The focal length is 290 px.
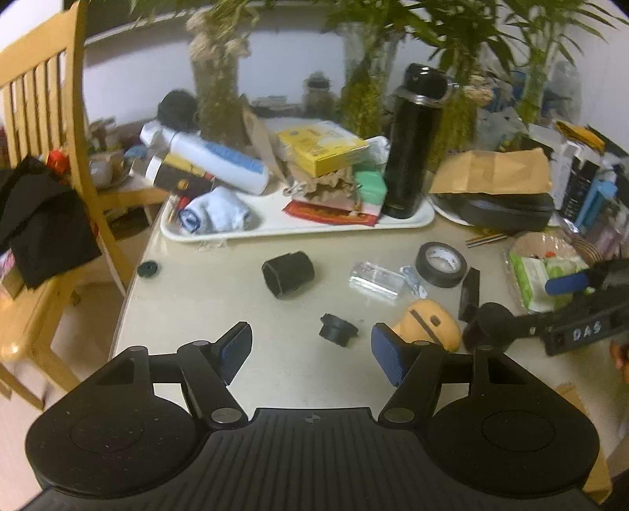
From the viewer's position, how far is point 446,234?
16.94 inches

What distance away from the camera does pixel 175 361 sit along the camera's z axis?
8.7 cm

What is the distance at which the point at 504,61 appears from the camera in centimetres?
40.5

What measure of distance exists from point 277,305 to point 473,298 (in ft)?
0.740

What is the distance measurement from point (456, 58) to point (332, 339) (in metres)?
0.567

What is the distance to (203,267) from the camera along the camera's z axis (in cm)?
35.2

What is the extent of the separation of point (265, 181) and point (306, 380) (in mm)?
307

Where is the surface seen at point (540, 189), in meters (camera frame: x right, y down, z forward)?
(0.308, -0.098, 0.296)

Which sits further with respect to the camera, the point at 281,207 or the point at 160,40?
the point at 160,40

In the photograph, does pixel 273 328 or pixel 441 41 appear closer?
pixel 273 328

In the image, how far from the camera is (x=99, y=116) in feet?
2.540

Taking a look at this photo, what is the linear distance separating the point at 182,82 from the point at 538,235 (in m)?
1.092

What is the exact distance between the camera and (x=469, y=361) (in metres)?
0.081

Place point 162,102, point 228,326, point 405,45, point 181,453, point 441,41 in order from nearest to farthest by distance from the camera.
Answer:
point 181,453, point 228,326, point 441,41, point 162,102, point 405,45

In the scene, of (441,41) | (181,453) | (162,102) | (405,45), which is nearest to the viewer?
(181,453)

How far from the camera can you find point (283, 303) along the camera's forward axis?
32.1 cm

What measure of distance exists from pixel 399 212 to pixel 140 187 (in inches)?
24.75

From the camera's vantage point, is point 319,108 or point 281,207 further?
point 319,108

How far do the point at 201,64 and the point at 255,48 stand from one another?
55.5 centimetres

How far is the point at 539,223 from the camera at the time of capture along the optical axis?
1.277 ft

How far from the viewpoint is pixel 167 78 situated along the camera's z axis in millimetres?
769

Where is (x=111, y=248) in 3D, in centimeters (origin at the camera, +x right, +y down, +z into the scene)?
(-47.7, -3.2, 57.4)

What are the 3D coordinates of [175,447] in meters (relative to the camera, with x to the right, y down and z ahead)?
(-0.029, 0.039, 0.047)
